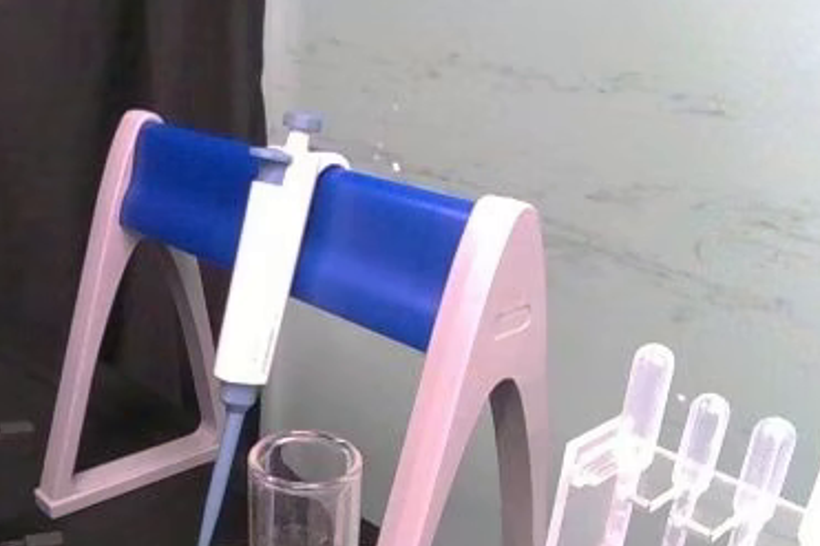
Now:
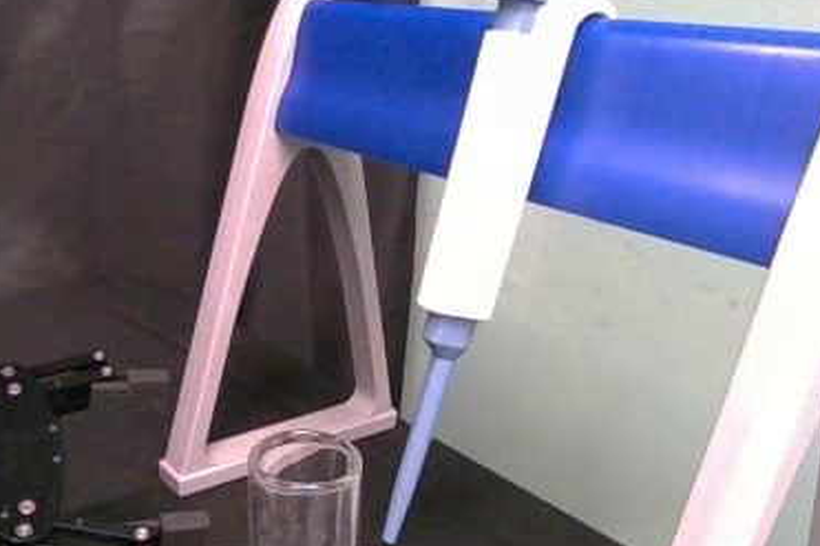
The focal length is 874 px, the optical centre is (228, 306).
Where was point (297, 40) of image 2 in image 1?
[134, 155]
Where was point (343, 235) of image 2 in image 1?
[182, 299]
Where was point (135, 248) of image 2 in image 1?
[16, 295]
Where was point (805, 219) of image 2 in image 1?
[442, 326]
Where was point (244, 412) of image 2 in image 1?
[105, 445]
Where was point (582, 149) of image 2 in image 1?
[324, 263]
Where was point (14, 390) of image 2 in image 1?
out of view
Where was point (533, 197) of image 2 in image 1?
[294, 294]
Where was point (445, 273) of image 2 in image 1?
[230, 352]
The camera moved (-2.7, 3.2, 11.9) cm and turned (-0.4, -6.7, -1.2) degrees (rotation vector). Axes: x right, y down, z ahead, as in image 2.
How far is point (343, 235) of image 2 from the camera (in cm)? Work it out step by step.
Same point in image 1: (182, 299)
Lens distortion: small
With the camera's turn undone = (182, 299) rotated by (0.4, 6.7, 1.2) degrees = (285, 293)
Parallax in x = 285 - 343 = -58 px
Pixels from centre = 285 - 228 = 57 px
Depth = (focal length * move right - pixels from centre * move ahead) / parallax = (874 * (-2.7) - 57 * 11.9) / (-58) = (-2359.8 - 678.3) / (-58) = -3038.1 / (-58) = 52.4 cm
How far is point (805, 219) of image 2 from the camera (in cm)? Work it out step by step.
Same point in image 1: (442, 326)
Lens distortion: small
With the camera's turn undone = (442, 326) rotated by (0.4, 6.7, 1.2) degrees = (554, 326)
Parallax in x = 554 - 805 = -251 px
Pixels from centre = 554 - 228 = 326 px
Depth = (focal length * move right - pixels from centre * move ahead) / parallax = (874 * (-2.7) - 326 * 11.9) / (-251) = (-2359.8 - 3879.4) / (-251) = -6239.2 / (-251) = 24.9 cm
